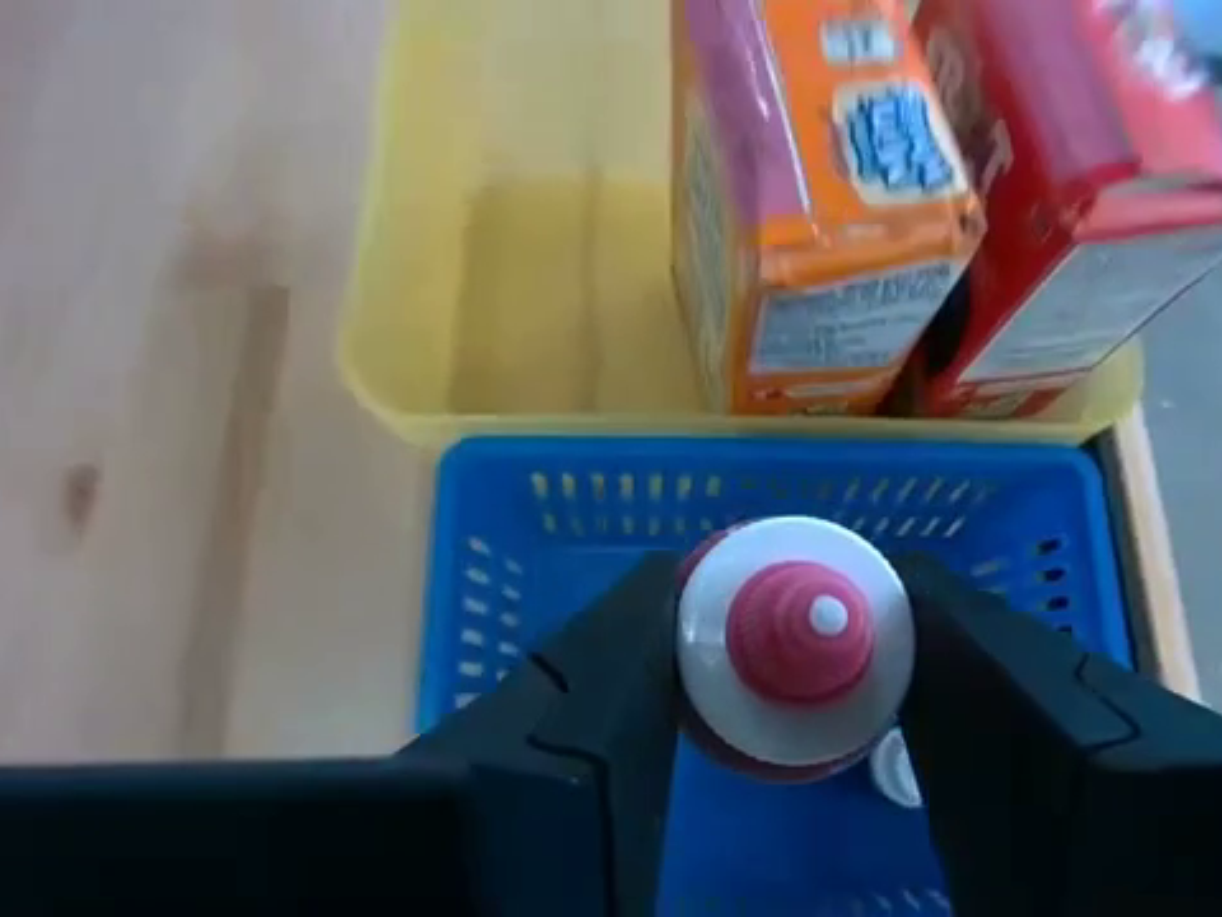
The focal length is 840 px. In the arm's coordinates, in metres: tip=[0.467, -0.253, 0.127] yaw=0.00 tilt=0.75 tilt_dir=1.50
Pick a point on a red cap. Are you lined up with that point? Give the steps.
Red cap: at (777, 632)
Going straight down, the gripper lands at: (804, 595)
Gap right in the picture ≈ -0.006 m
Gap up in the picture ≈ -0.008 m
Picture right, in the arm's axes = (cos(yaw), sin(yaw)) = (cos(0.00), sin(0.00)) = (1.000, 0.000)
Picture up, in the arm's axes = (-sin(yaw), cos(yaw)) = (0.000, 1.000)
Move = gap right × picture right + gap up × picture up = -0.006 × (1.000, 0.000) + (-0.008) × (0.000, 1.000) = (-0.006, -0.008) m
Target = tip + move = (0.467, -0.253) + (-0.006, -0.008) = (0.461, -0.261) m
Distance to move = √((-0.006)² + (-0.008)²) = 0.010 m
Lined up (within 0.02 m)? 0.010 < 0.02, so yes
